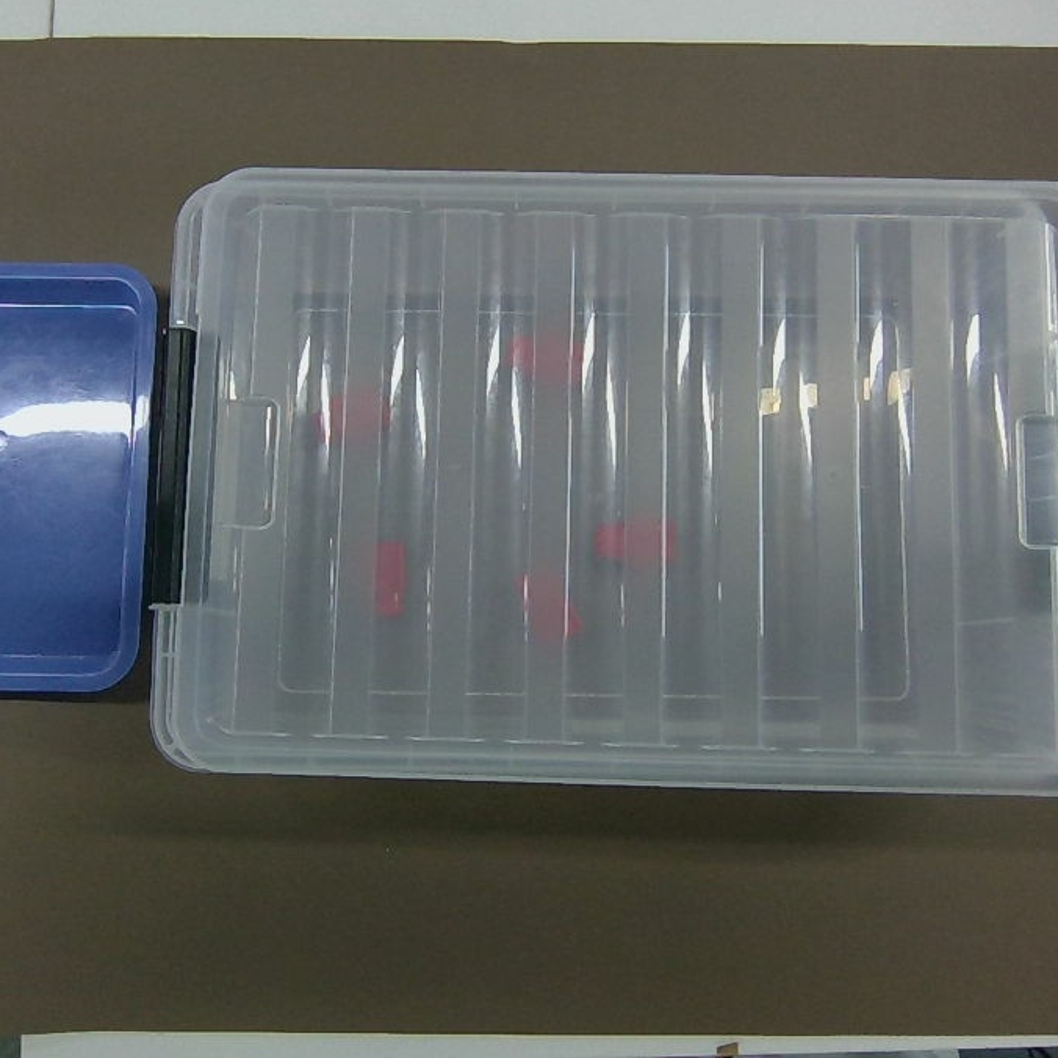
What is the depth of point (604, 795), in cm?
83.4
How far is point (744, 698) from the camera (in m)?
0.663
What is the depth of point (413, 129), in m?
0.893
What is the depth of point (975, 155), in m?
0.888
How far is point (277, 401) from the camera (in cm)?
69.5
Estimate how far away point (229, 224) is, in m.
0.702
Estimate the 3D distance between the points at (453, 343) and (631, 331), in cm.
11.6
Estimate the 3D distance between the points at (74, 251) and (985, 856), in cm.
86.6
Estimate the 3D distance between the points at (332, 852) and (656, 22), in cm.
72.7
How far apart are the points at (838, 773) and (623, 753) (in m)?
0.130
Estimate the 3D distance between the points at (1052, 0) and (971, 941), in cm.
77.5
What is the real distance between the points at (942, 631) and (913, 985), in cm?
32.5
